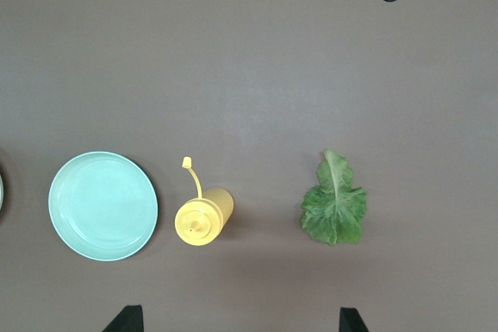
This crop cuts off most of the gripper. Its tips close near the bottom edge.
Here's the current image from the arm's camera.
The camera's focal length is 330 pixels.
How far from the tips of my gripper is the lettuce at (333, 204)? Give it in millimetres. Answer: 445 mm
